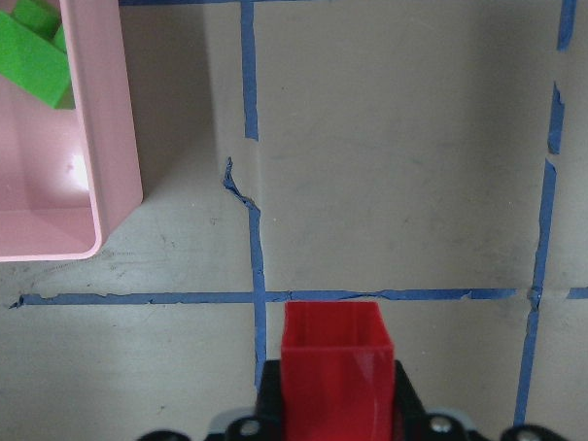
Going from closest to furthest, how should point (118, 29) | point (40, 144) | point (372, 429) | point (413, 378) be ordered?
point (372, 429) → point (118, 29) → point (40, 144) → point (413, 378)

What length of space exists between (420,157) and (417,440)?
0.277 m

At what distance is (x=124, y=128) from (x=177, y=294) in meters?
0.146

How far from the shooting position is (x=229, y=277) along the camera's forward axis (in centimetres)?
38.5

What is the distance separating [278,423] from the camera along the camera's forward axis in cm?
11.7

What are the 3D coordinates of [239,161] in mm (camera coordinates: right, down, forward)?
(-43, -47, 360)

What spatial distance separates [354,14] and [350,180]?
4.87 inches

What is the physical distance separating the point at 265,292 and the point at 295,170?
0.359 ft

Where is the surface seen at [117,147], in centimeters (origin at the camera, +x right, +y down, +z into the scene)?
(-12.1, -5.0, 31.0)

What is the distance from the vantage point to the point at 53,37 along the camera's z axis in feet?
1.037

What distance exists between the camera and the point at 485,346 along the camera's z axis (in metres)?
0.396

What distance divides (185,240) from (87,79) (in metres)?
0.153

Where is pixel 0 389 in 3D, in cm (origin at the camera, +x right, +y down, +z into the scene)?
(-27.2, 15.6, 41.7)

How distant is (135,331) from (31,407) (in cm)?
13.2

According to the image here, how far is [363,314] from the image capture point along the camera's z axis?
0.151 metres

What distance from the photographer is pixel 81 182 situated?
0.364 meters

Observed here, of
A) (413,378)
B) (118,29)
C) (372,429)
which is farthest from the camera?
(413,378)

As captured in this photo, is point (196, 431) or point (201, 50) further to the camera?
point (196, 431)

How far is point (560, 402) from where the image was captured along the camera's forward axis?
40.9cm

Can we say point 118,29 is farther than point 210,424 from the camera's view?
No

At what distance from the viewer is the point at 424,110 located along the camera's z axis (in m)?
0.347

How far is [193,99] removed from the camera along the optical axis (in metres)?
0.349
